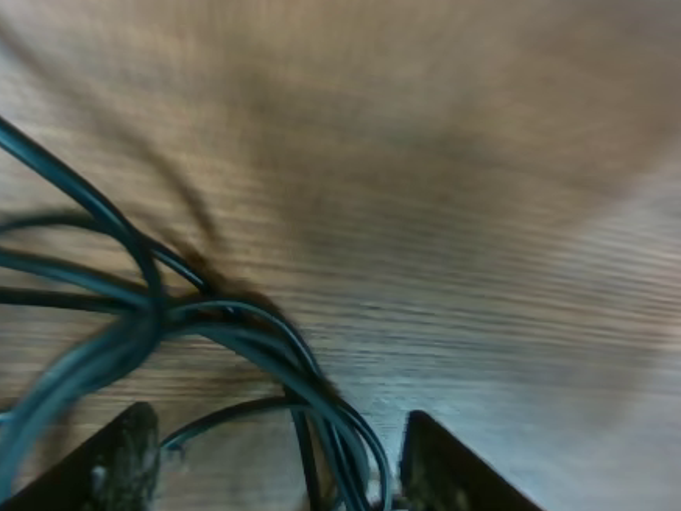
| the point at x=114, y=100 camera distance | 0.106 metres. |
| the point at x=139, y=323 range from camera | 0.118 metres. |
| depth diff the point at x=627, y=299 - the point at x=625, y=8 | 0.039 metres. |
| the point at x=418, y=279 observed depth | 0.156 metres. |
